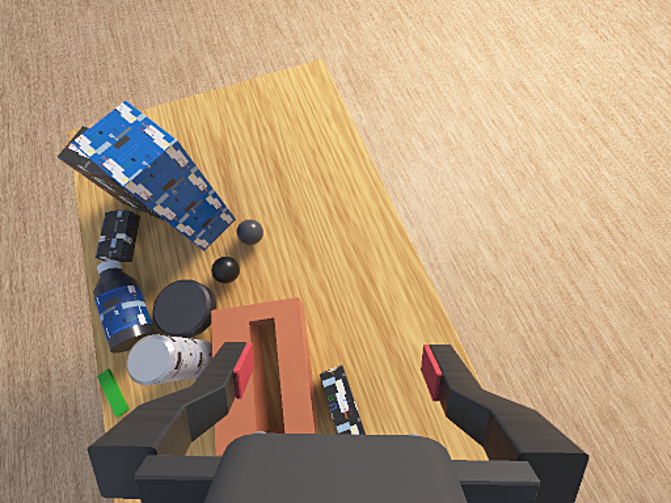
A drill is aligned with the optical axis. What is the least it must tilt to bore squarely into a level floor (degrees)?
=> 19°
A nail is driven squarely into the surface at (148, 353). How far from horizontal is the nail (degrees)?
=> 90°
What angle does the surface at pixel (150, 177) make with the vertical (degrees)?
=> 0°
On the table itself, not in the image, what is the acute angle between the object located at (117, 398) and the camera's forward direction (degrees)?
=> 36°
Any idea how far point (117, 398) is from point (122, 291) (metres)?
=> 0.154 meters
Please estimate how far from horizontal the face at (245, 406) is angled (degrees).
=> 0°
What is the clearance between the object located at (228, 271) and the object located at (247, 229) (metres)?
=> 0.030 meters
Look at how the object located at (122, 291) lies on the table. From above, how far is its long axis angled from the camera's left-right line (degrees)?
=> 61°
